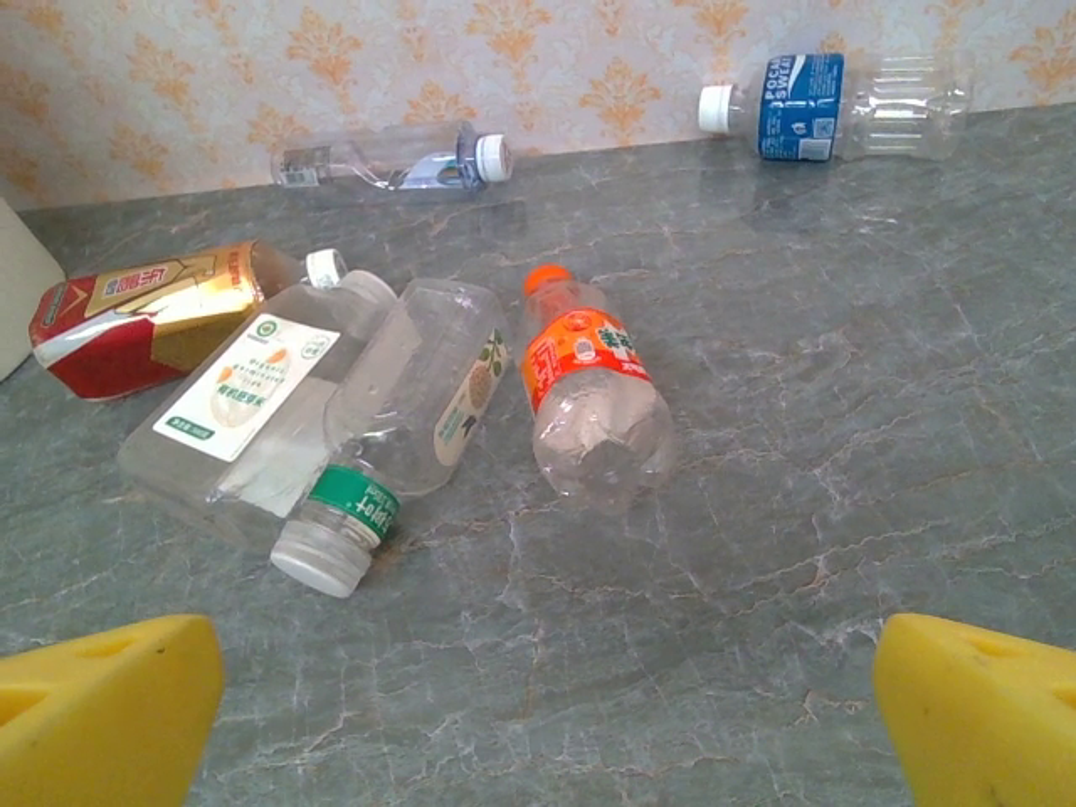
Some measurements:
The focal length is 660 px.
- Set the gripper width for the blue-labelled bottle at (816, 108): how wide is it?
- roughly 2.4 inches
